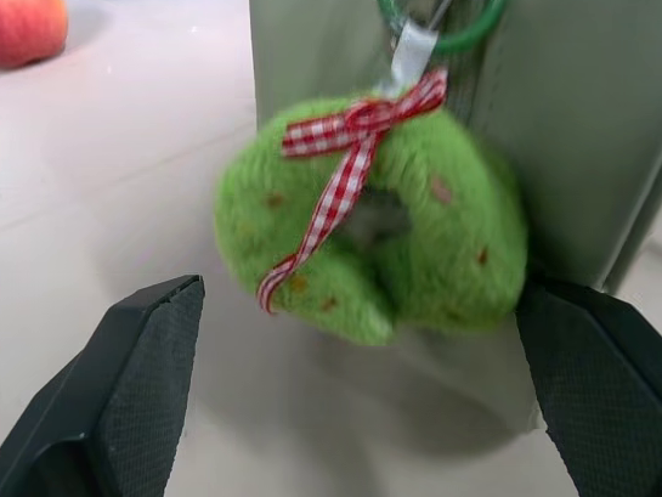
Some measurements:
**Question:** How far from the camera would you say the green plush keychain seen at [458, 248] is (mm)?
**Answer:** The green plush keychain seen at [458, 248] sits about 84 mm away.

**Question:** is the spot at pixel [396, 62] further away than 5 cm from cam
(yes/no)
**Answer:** yes

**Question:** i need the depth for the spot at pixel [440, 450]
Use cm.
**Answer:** Roughly 13.6 cm.

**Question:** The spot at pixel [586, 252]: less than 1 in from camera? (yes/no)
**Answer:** no

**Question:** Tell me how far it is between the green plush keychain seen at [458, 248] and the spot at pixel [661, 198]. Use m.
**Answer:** That's roughly 0.033 m.

